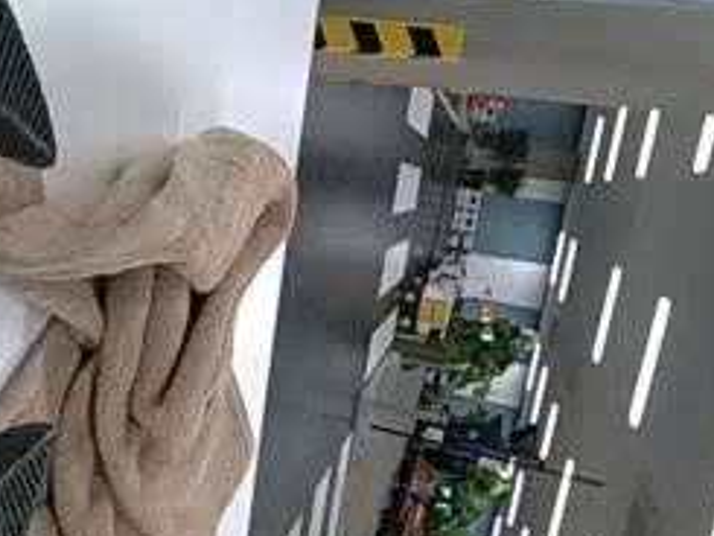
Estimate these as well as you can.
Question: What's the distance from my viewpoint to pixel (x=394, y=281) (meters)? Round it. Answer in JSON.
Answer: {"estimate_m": 7.8}

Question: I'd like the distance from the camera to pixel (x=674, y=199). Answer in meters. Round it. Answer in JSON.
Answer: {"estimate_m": 6.7}

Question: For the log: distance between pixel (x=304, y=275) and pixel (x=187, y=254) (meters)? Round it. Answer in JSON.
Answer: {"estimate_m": 3.6}

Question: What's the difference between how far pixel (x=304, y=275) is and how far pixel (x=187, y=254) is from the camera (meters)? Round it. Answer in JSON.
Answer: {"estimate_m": 3.6}

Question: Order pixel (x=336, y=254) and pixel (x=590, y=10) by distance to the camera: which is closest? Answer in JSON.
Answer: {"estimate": "pixel (x=590, y=10)"}

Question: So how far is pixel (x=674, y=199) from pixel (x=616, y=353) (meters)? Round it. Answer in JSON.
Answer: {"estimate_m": 2.0}

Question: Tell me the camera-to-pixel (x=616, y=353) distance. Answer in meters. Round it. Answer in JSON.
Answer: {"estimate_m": 7.7}

